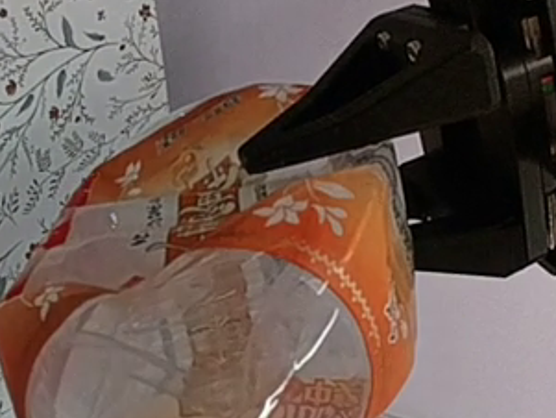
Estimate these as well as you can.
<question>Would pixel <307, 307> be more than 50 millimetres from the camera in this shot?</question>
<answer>Yes.</answer>
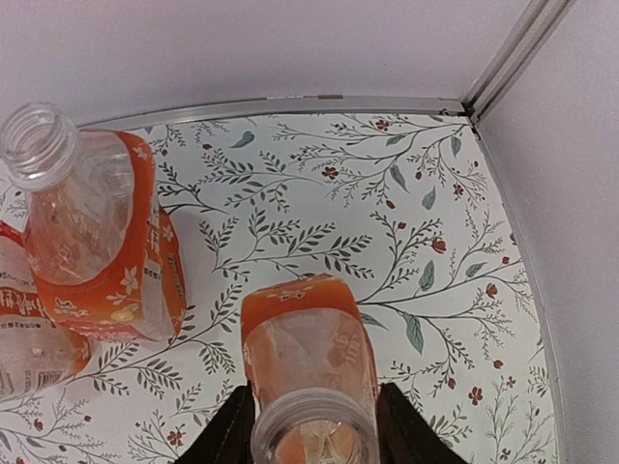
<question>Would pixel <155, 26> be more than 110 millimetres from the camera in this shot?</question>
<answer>Yes.</answer>
